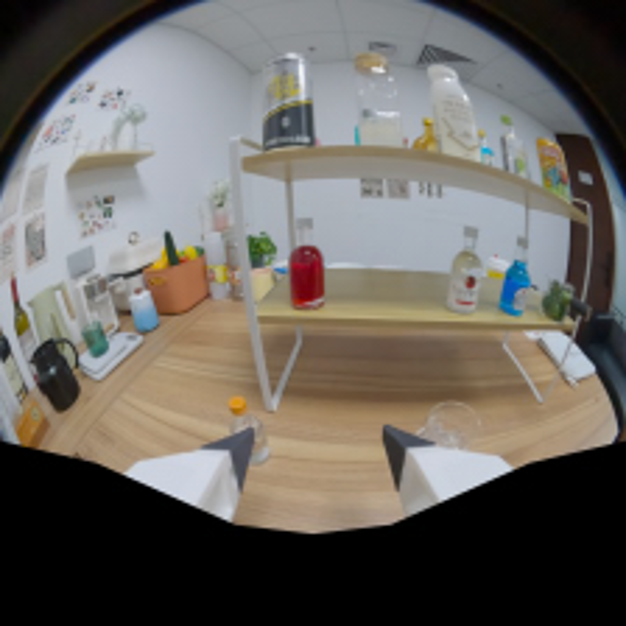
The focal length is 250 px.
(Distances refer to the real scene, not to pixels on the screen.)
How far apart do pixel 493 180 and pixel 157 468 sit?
0.345 meters

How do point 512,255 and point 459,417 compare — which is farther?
point 512,255

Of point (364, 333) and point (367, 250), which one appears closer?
point (364, 333)

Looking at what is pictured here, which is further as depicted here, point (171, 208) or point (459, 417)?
point (171, 208)

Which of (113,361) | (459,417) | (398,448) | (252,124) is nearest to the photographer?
(398,448)

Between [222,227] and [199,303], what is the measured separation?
0.864 m

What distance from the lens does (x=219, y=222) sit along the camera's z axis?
1381 millimetres

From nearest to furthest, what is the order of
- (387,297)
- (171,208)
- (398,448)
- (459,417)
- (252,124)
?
(398,448) < (459,417) < (387,297) < (171,208) < (252,124)

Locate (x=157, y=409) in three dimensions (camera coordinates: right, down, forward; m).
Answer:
(-0.260, 0.159, 0.325)

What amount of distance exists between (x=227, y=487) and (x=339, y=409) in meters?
0.275

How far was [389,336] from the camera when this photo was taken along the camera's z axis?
513 millimetres

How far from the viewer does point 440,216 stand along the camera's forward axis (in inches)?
69.02

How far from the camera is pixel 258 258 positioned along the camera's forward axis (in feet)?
4.684

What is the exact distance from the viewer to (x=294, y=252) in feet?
0.836

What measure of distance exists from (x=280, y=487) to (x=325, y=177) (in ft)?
1.429

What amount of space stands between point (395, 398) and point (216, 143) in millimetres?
1763

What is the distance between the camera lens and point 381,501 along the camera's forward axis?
0.649 ft

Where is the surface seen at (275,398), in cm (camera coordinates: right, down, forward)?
(-5.8, 12.9, 35.8)

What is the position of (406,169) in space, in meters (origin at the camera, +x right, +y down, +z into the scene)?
(0.107, -0.168, 0.229)

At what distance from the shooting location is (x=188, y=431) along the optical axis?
291mm

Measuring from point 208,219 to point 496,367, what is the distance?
157.2cm

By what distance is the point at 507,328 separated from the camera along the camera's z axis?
0.219m

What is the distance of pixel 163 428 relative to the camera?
289 millimetres
